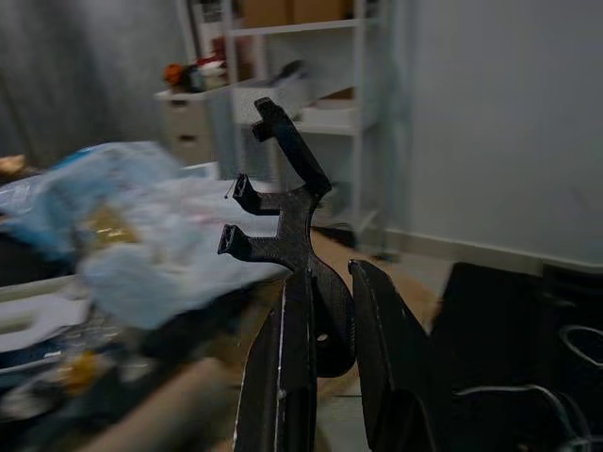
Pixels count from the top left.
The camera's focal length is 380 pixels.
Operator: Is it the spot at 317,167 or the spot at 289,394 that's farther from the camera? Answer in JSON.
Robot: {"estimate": "spot at 317,167"}
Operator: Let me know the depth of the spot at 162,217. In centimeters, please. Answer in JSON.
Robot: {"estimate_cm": 35.4}
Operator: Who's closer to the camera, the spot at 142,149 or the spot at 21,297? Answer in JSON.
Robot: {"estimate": "spot at 21,297"}
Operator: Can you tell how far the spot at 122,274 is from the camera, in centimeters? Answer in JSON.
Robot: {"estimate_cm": 26.3}
